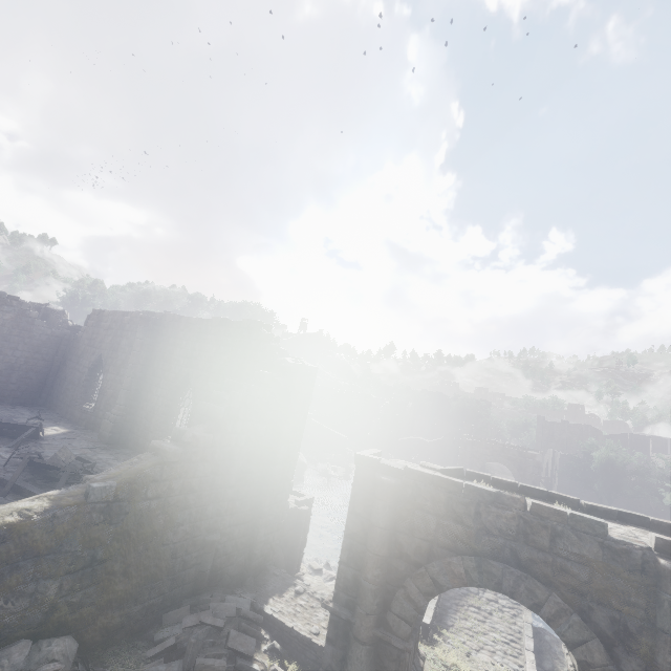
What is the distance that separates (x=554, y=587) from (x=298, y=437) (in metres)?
8.36

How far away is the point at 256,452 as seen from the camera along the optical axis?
11312mm

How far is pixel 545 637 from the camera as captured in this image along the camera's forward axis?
1455cm

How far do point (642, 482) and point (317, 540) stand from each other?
48.6 metres

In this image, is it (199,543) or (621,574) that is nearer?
(621,574)

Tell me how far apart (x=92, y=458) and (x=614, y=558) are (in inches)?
683

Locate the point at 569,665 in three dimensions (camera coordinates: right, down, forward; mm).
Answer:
(5588, 7863, 8000)

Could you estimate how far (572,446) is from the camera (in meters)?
72.7

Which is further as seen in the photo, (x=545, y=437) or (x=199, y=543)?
(x=545, y=437)

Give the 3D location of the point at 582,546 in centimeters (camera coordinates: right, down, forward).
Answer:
(508, 435, 691)

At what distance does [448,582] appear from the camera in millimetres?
7629

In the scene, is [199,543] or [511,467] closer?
[199,543]

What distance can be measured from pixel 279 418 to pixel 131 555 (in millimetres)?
5466

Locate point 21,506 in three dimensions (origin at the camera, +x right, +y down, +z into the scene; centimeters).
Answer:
(-604, 330, 646)

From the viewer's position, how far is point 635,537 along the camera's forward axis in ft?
23.5

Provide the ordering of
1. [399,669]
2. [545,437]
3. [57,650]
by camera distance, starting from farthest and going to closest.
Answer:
1. [545,437]
2. [399,669]
3. [57,650]

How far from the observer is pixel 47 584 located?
258 inches

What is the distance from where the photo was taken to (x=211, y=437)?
31.8 ft

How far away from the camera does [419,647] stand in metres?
11.9

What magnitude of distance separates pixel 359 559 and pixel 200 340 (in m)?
11.3

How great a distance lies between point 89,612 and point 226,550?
3.97 metres

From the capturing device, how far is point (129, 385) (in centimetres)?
1703

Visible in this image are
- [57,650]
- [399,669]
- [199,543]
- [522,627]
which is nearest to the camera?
[57,650]
